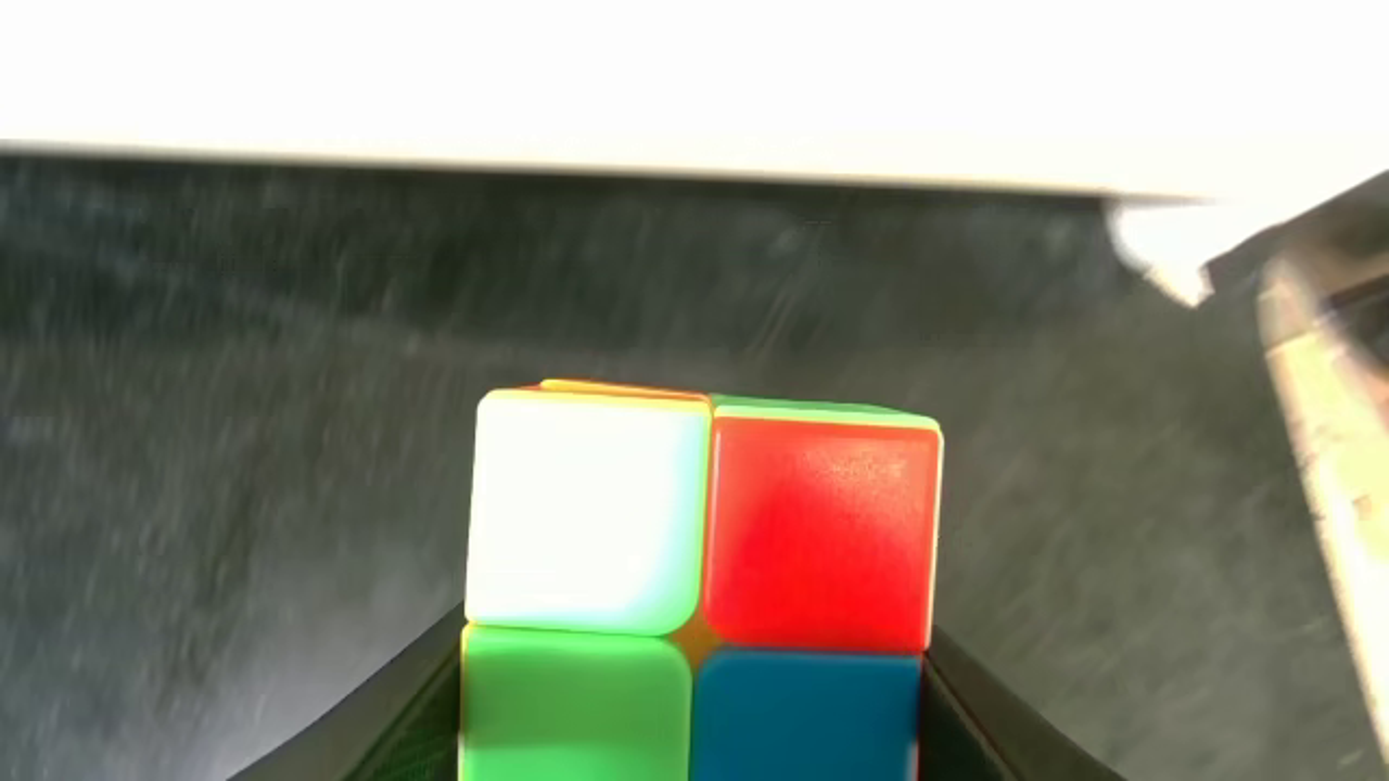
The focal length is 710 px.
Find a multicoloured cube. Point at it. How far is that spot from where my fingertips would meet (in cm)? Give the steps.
Where the fingertips would meet: at (693, 615), depth ≈ 9.9 cm
Multicoloured cube: at (702, 532), depth ≈ 7.7 cm
Forward = object depth - fingertip depth = 7.7 - 9.9 = -2.2 cm
Right of the fingertips ≈ 0.1 cm
Down from the fingertips ≈ -1.6 cm
Straight-line distance = sqrt(forward^2 + right^2 + down^2) = sqrt((-2.2)^2 + 0.1^2 + (-1.6)^2) = 2.7 cm
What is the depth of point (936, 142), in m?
0.217
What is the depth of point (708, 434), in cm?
7.8
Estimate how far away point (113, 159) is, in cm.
26.5
